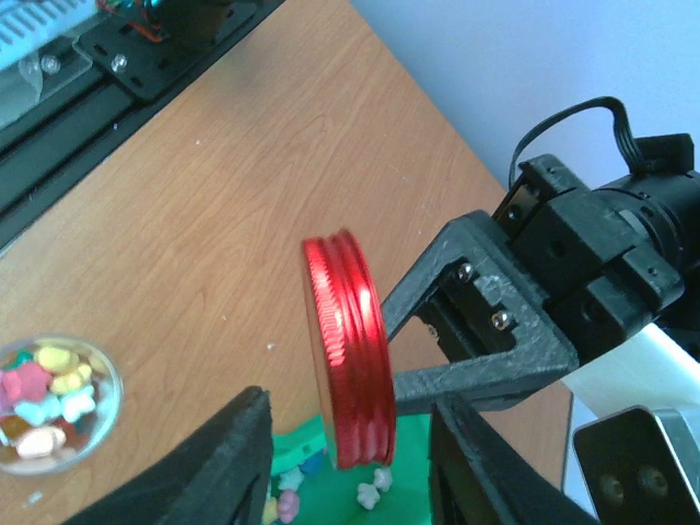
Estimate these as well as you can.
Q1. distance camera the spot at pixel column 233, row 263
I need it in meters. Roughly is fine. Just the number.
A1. 0.39

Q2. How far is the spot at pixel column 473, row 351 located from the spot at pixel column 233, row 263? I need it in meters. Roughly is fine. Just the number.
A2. 0.27

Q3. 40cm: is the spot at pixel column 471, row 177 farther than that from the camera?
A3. Yes.

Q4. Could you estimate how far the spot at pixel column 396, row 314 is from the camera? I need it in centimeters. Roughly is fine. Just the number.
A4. 15

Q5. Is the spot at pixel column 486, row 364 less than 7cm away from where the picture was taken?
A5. No.

